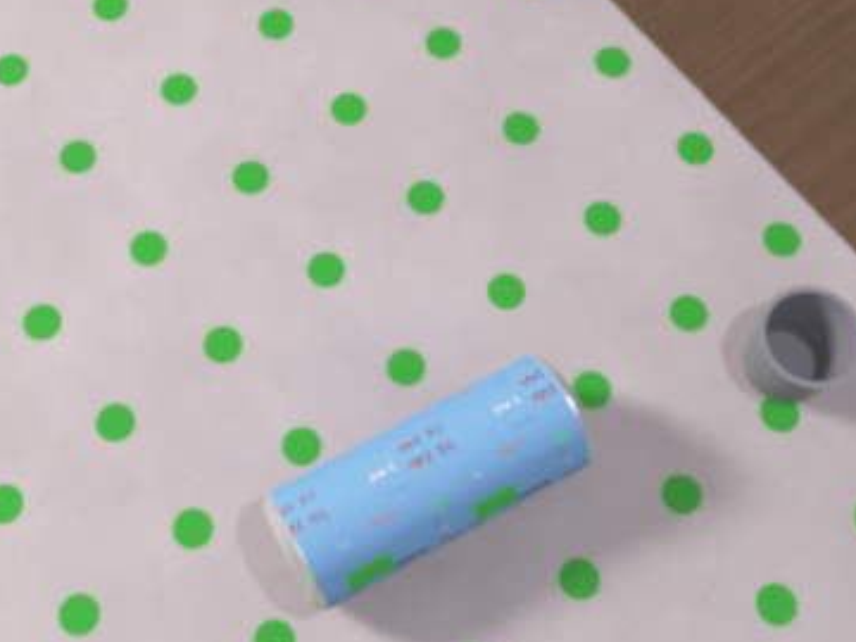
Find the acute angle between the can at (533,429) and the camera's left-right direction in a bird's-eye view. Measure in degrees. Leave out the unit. 30
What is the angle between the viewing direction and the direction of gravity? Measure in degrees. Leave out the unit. 18
